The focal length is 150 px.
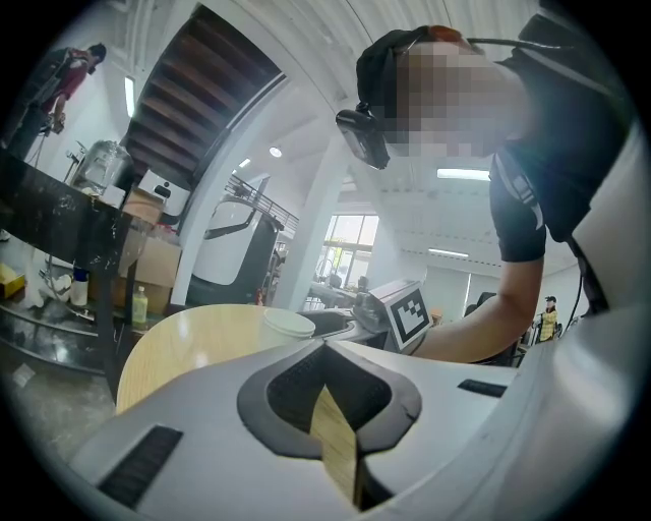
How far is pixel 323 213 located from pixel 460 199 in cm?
266.9

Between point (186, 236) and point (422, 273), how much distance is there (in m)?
6.136

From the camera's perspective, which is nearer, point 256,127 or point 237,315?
point 237,315

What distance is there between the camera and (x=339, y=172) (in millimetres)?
1563

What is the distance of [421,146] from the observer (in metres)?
1.586

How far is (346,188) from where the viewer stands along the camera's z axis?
6.283 metres

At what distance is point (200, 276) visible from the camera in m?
1.076

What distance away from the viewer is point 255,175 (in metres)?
6.832

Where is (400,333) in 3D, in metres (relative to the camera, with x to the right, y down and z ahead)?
(0.087, 0.084, 0.160)

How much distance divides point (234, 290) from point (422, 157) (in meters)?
2.885

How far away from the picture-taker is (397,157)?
6.358ft

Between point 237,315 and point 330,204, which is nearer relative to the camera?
point 237,315

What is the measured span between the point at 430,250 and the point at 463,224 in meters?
1.361

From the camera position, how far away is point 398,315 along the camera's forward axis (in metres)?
0.163

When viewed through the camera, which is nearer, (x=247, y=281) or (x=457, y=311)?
(x=247, y=281)

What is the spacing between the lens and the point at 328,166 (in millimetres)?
1549

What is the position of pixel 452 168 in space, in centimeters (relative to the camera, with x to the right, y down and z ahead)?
(156.7, -115.8, 141.4)

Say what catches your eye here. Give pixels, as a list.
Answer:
- table (183, 346)
- cup (288, 323)
